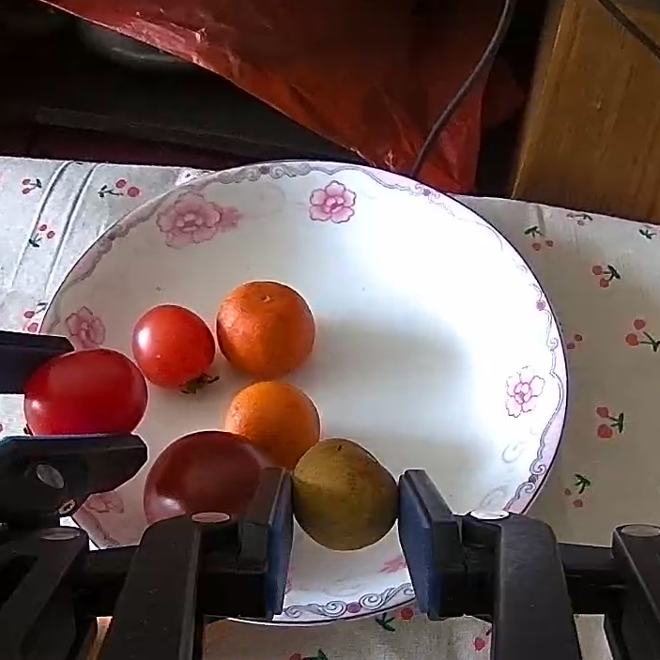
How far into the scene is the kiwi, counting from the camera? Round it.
~15 cm
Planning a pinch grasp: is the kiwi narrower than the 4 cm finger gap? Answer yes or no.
yes
